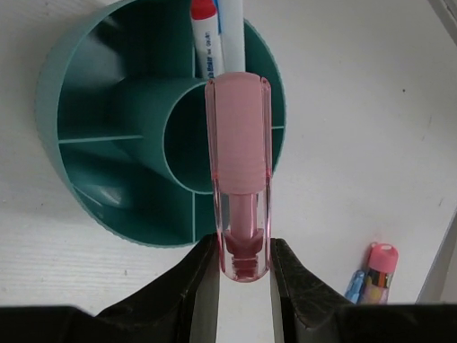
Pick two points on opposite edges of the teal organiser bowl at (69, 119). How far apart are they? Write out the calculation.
Actual size ≈ 12.3 cm
Edges: (113, 4), (130, 240)
Size in pixels = √((130 - 113)² + (240 - 4)²) = 237 px
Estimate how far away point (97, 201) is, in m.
0.255
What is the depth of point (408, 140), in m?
0.544
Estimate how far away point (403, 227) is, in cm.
62.4
